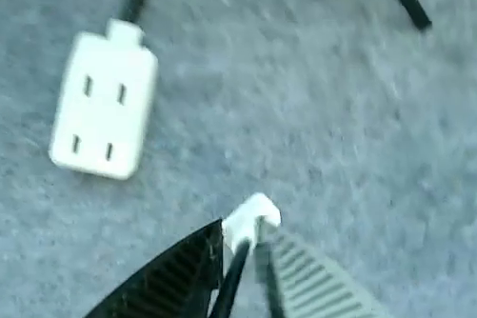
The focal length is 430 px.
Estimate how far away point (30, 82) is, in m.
0.17
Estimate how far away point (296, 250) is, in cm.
11.5
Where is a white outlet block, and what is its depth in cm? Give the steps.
Position in the image: (101, 101)
Edge pixels: (90, 172), (121, 21)
Size in pixels = √((121 - 90)² + (172 - 21)²) = 154 px
Physical size ≈ 5.6 cm
Depth = focal length · physical size / size in pixels = 430 · 5.6 / 154 = 15.6 cm
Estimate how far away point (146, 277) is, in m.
0.10
